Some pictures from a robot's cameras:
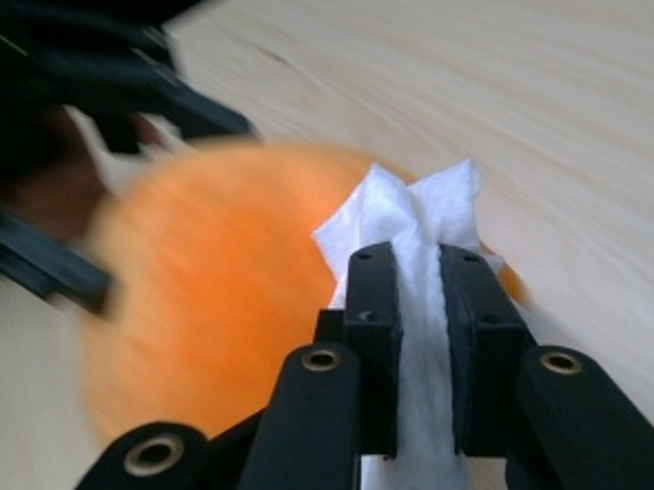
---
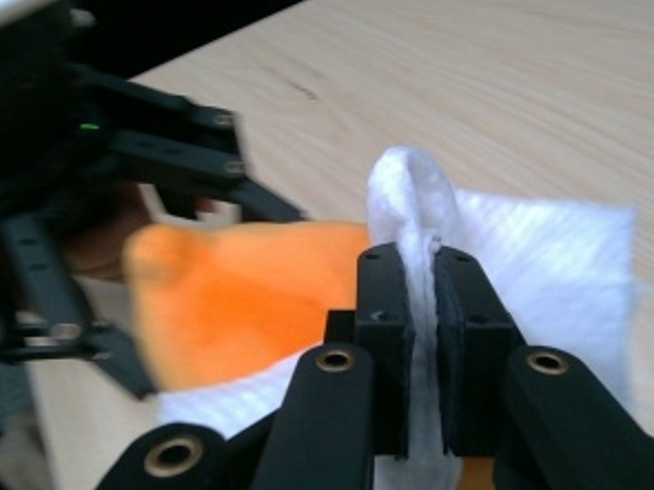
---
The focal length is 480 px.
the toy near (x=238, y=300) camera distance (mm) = 115
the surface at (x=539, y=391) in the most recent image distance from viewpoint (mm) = 59
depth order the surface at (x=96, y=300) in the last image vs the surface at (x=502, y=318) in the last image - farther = surface at (x=96, y=300) in the last image
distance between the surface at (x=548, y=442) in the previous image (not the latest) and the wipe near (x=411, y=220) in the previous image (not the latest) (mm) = 60
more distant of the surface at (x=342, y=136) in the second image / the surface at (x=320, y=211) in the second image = surface at (x=342, y=136) in the second image
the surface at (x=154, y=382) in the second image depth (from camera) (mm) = 141
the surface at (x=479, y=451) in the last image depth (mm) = 74
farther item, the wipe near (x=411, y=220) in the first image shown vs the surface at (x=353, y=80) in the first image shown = surface at (x=353, y=80) in the first image shown
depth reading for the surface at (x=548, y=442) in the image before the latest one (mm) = 52
